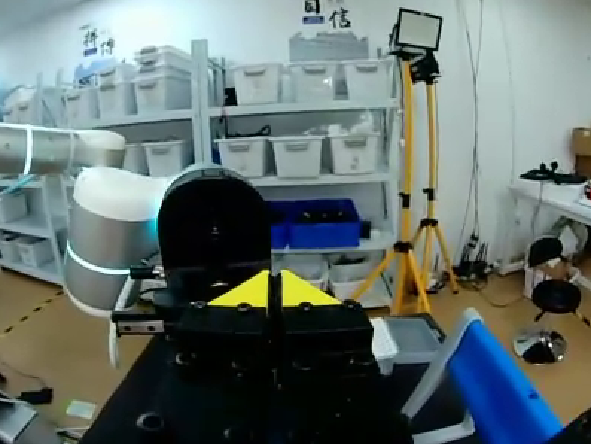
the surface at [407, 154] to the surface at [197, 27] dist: 1.83 metres
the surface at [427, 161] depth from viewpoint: 2.21 metres
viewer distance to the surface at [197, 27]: 2.01 metres
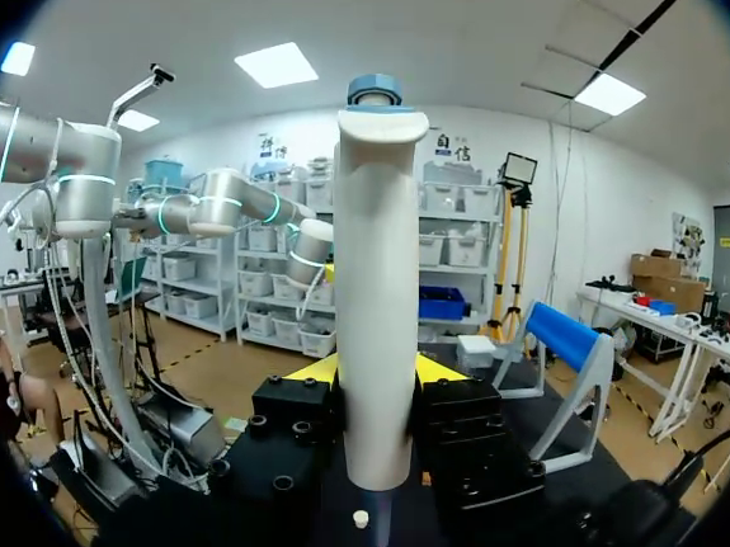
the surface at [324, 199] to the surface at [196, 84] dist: 1.95 metres
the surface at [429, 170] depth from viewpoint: 2.46 metres
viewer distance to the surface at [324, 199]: 2.16 metres
